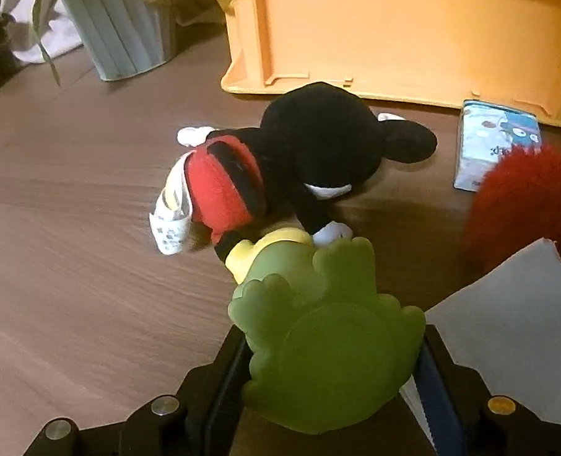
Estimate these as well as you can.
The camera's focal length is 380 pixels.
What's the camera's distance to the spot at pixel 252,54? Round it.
Somewhere near 0.26 m.
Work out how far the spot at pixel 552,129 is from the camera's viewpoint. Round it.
I'd estimate 0.23 m.
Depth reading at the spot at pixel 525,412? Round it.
I'd say 0.06 m.
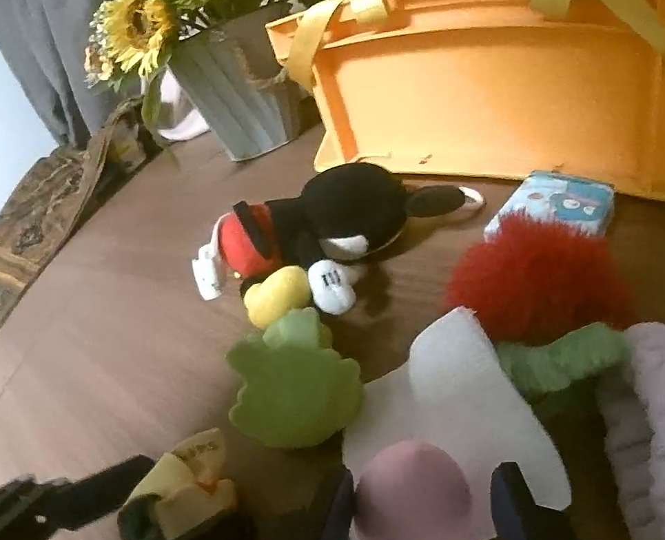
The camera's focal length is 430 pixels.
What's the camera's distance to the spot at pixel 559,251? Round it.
Somewhere near 0.13 m.
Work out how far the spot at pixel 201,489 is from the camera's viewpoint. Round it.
I'd estimate 0.14 m.
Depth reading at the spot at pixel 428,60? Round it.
I'd say 0.24 m.
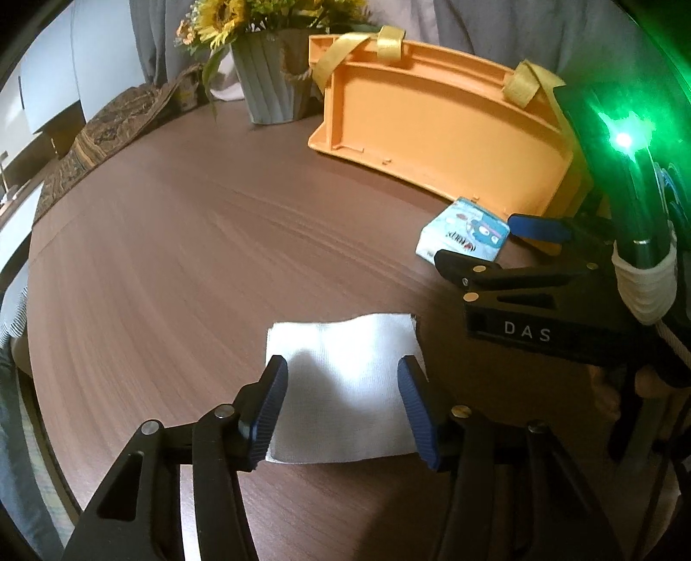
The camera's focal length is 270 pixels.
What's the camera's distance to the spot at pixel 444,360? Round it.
Somewhere near 0.14 m.
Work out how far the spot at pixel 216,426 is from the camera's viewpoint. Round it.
I'd estimate 0.07 m.
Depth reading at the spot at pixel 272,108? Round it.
I'd say 0.33 m.
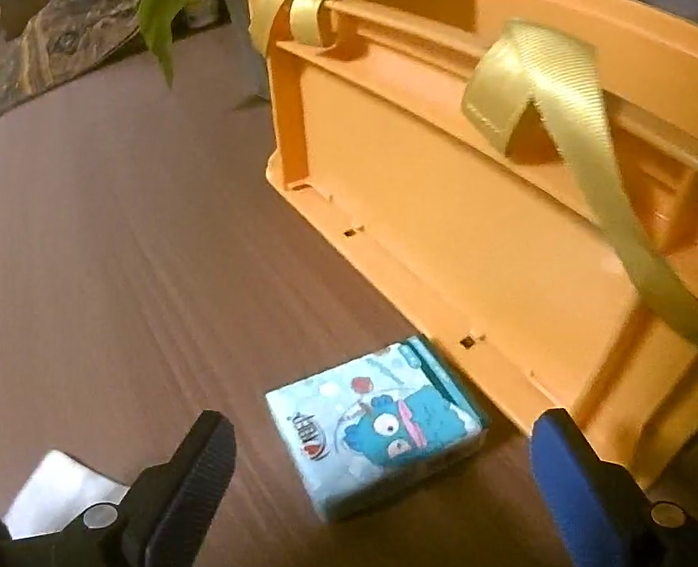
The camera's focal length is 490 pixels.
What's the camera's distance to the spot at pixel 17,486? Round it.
Somewhere near 0.18 m.
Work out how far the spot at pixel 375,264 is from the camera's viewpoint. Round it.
I'd estimate 0.25 m.
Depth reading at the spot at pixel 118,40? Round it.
I'd say 0.61 m.
